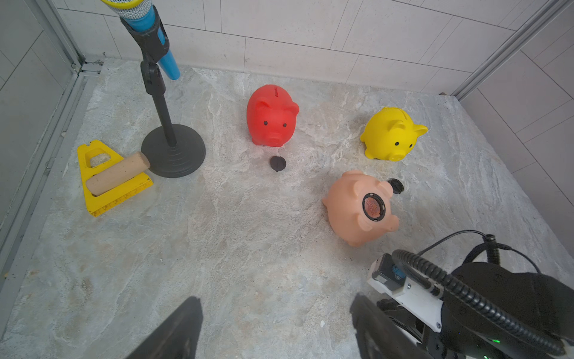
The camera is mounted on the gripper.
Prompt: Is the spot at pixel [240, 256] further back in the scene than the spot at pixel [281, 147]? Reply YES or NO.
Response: NO.

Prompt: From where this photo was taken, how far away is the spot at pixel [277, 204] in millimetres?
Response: I'd say 381 millimetres.

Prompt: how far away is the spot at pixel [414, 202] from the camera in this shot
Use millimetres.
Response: The depth is 454 millimetres.

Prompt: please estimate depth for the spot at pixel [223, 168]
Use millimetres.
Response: Maybe 391 millimetres.

